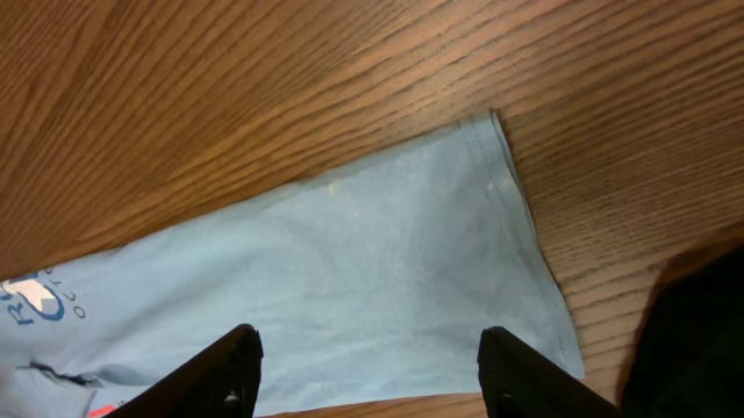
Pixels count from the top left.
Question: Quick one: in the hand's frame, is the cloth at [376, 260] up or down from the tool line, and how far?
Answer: Down 0.061 m

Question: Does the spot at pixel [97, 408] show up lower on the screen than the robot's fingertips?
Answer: Yes

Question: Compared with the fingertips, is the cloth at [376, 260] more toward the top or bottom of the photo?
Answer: Top

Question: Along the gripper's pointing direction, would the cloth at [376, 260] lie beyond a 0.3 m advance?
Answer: No

